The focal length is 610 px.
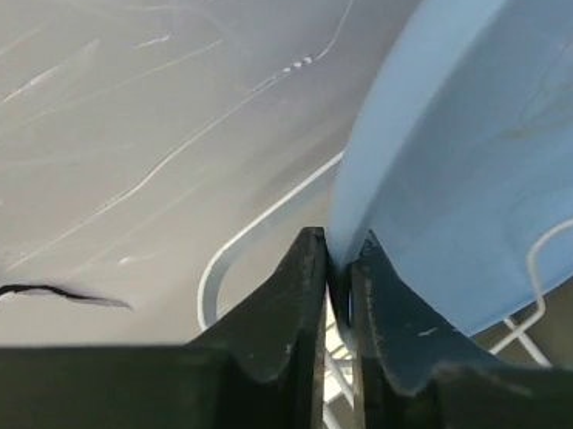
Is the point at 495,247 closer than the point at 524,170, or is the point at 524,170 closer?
the point at 524,170

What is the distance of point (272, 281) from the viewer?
11.0cm

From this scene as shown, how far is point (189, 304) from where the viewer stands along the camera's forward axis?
0.983 ft

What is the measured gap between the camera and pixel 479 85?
0.13 m

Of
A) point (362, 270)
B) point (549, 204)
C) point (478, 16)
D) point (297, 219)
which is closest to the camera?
point (478, 16)

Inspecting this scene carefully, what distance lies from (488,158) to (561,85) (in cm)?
2.5

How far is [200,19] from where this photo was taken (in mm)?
146

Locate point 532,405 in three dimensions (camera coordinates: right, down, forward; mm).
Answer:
(13, 10, 32)

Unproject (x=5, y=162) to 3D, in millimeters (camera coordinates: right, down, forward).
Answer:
(-70, -13, 155)

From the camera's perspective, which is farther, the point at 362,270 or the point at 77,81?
the point at 77,81

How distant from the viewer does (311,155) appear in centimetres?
23.6

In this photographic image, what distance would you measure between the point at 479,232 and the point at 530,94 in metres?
0.04

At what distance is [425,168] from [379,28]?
0.07m

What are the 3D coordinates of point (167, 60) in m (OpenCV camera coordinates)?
(-0.030, -0.039, 0.153)

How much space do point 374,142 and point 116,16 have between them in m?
0.07

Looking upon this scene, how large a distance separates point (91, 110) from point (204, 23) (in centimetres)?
3.6

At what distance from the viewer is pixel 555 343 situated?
0.24 m

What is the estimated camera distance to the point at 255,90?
18.3cm

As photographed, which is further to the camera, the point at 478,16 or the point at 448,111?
the point at 448,111

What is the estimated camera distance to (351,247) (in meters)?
0.12

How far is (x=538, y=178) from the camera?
0.524ft

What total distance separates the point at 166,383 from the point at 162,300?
0.822ft

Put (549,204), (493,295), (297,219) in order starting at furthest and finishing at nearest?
(297,219)
(493,295)
(549,204)
